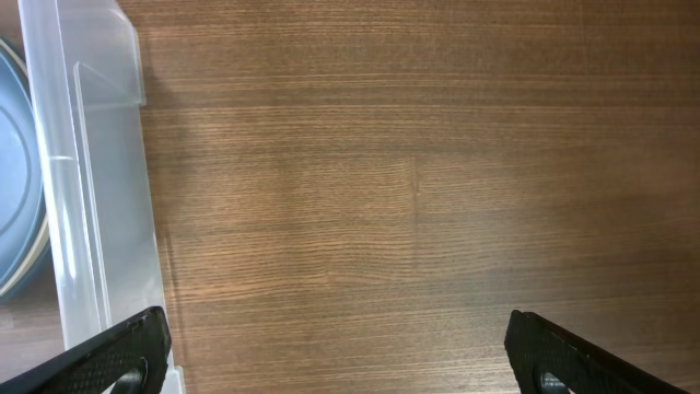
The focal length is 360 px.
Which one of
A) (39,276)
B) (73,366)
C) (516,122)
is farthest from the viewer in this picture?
(516,122)

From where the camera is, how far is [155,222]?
26.9 cm

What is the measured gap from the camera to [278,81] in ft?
0.930

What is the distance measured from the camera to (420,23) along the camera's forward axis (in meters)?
0.299

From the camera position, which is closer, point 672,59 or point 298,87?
point 298,87

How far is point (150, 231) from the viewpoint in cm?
26.4

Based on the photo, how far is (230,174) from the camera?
277mm

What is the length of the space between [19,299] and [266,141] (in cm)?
21.2

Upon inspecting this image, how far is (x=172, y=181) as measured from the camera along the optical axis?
27.2cm

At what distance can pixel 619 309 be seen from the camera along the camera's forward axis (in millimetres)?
315

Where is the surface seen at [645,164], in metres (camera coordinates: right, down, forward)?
(0.274, -0.028, 0.321)

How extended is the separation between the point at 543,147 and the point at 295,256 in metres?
0.233

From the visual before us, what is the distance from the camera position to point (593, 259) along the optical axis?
31.3 cm

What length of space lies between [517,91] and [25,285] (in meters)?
0.417

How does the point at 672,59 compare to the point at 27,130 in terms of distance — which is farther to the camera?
the point at 672,59

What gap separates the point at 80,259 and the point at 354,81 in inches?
8.75

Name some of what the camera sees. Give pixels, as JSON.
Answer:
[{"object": "container", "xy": [120, 208]}]

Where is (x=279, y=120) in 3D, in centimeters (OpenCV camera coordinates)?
(-5.4, -6.0, 28.3)
